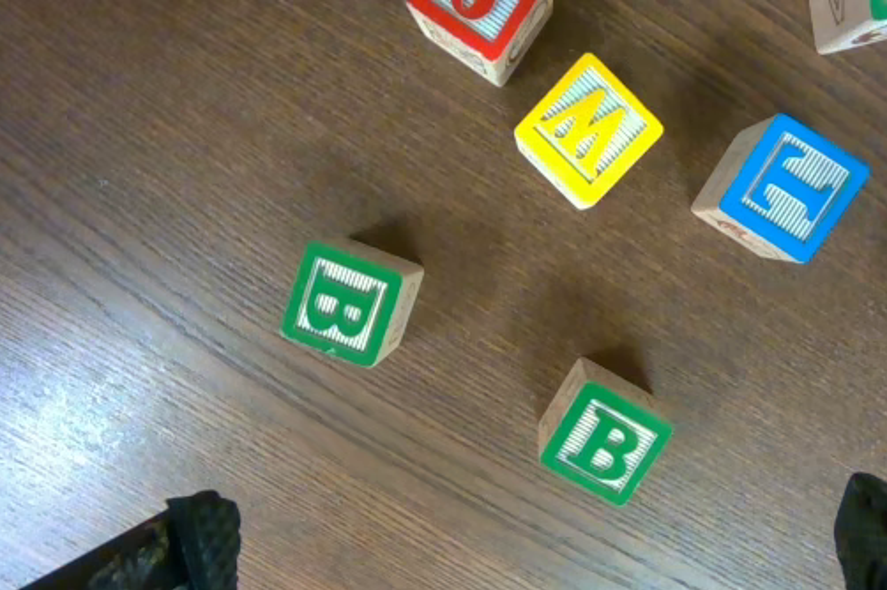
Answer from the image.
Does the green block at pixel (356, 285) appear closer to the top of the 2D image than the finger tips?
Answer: yes
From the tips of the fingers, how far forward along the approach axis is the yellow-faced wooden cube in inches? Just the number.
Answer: 3.5
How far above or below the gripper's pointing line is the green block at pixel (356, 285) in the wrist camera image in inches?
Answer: up 0.3
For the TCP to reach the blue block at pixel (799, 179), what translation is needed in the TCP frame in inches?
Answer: right 3.0 / up 1.5 / forward 3.3
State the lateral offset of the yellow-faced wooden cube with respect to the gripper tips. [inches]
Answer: right 0.7
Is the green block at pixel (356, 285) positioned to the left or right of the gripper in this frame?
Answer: left
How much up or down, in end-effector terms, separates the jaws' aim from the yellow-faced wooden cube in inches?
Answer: up 2.0
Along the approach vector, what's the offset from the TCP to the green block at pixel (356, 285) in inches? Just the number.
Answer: 3.2
